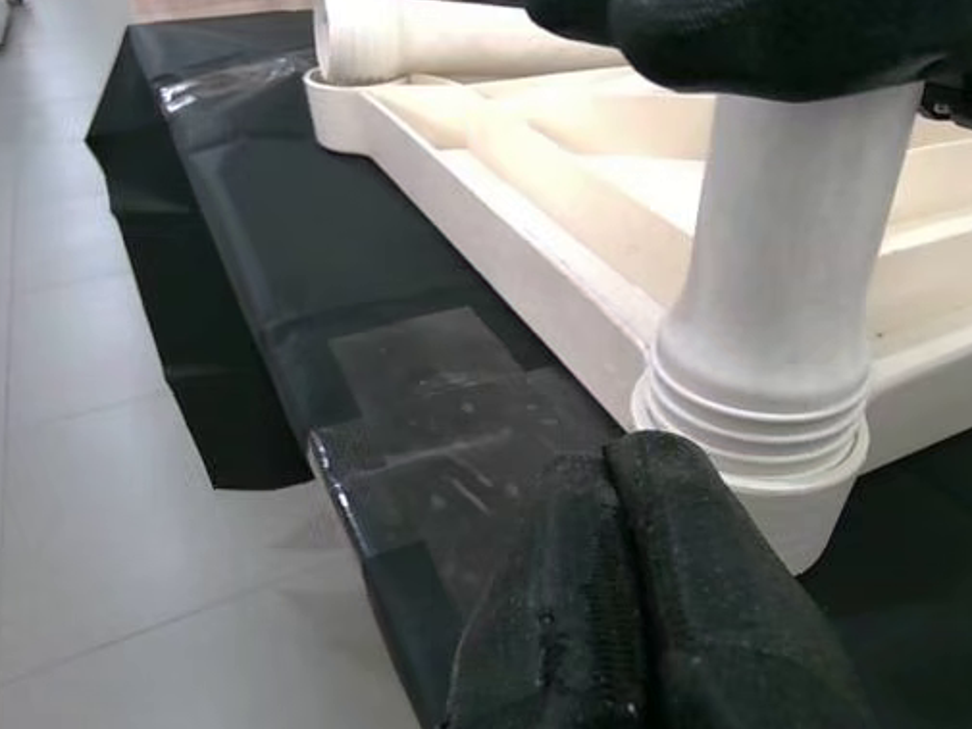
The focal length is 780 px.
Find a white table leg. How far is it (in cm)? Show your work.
Position in the image: (757, 374)
Opposite edges: (677, 302), (865, 330)
Size in pixels = √((865 - 677)² + (330 - 302)²) = 190 px
Physical size ≈ 4.0 cm
Depth = focal length · physical size / size in pixels = 780 · 4.0 / 190 = 16.4 cm
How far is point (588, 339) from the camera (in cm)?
25.5
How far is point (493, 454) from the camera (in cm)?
24.7
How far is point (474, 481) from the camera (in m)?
0.236
